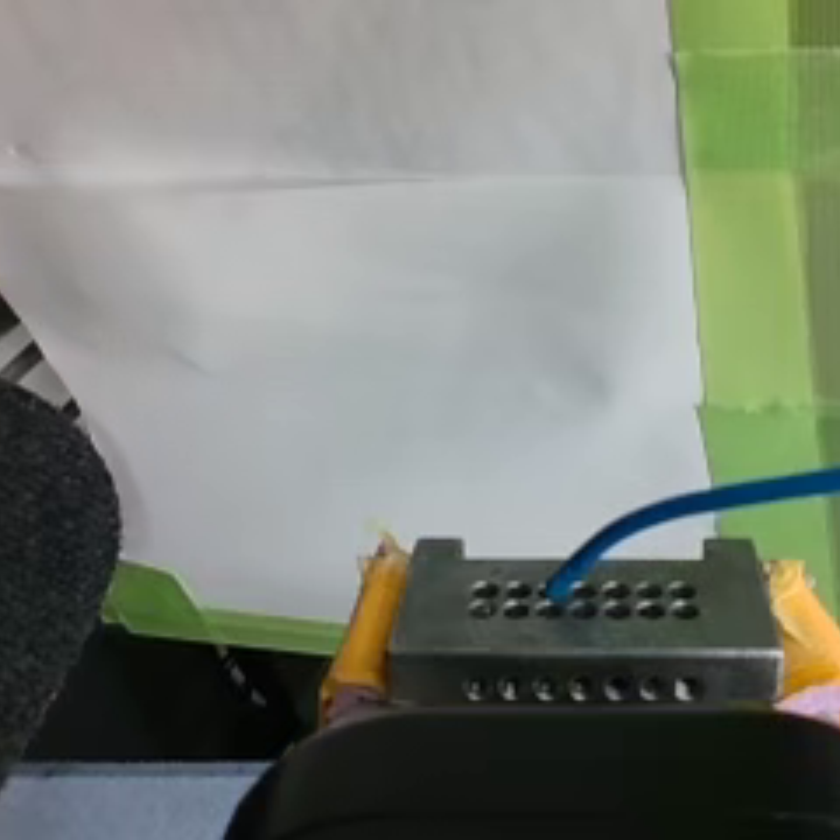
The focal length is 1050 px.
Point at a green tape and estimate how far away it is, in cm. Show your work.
Pixel: (775, 106)
Endpoints: (775, 54), (775, 169)
Apparent size = 169 - 54 = 115 px
Real size ≈ 2.4 cm
Distance = focal length · real size / apparent size = 1050 · 2.4 / 115 = 21.9 cm
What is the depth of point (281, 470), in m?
0.371
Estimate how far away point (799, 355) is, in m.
0.257
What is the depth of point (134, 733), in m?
0.767
